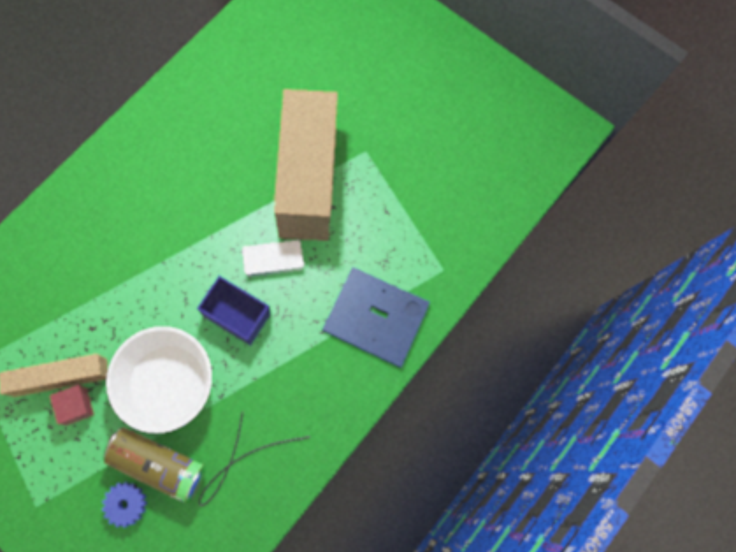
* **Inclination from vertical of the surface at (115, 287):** 88°
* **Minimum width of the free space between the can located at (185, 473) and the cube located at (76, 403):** 1.9 inches
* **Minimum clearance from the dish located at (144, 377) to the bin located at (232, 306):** 1.5 inches
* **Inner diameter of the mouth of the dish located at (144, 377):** 5.4 inches
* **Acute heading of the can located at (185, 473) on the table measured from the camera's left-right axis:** 23°
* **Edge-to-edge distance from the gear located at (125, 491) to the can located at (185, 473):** 0.4 inches
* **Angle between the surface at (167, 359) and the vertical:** 90°
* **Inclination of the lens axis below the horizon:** 75°
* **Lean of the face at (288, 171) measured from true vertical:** 90°
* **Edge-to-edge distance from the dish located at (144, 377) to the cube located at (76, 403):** 1.7 inches
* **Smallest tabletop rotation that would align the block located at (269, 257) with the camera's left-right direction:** 9°
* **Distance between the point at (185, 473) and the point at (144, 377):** 6.3 inches
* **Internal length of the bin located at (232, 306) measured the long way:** 3.2 inches
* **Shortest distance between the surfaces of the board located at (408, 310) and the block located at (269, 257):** 2.6 inches
